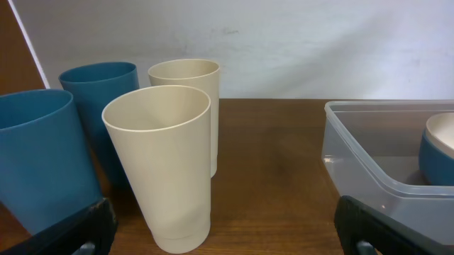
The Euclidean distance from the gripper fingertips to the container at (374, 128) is 367 millimeters.
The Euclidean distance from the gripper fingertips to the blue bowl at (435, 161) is 338 millimeters.
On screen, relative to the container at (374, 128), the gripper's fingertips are lower.
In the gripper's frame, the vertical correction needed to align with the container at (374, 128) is 92 millimeters down.
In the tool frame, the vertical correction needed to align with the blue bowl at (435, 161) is 98 millimeters down.
